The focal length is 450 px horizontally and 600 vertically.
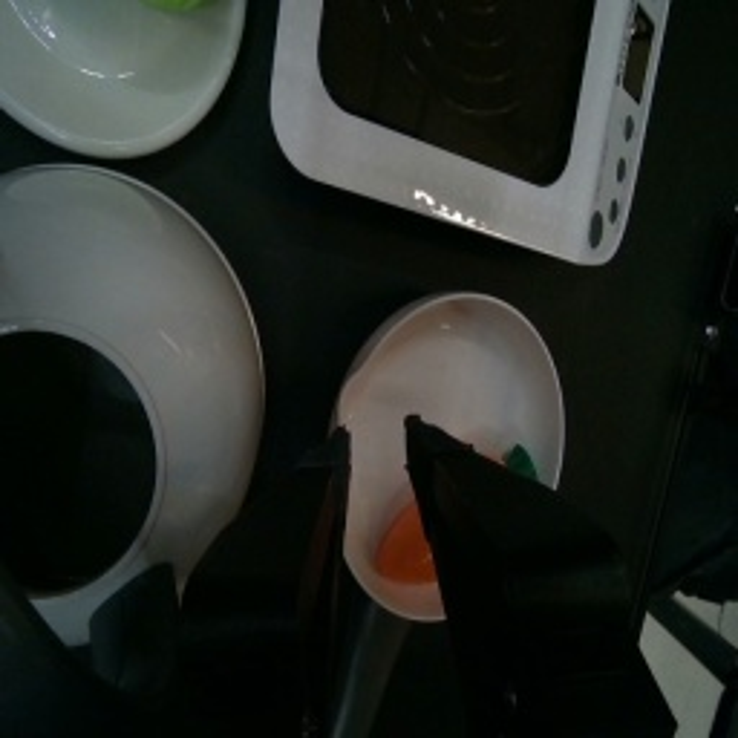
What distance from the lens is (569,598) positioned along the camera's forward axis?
0.07m

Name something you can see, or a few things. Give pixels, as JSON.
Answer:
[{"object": "small white bowl", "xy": [462, 361]}]
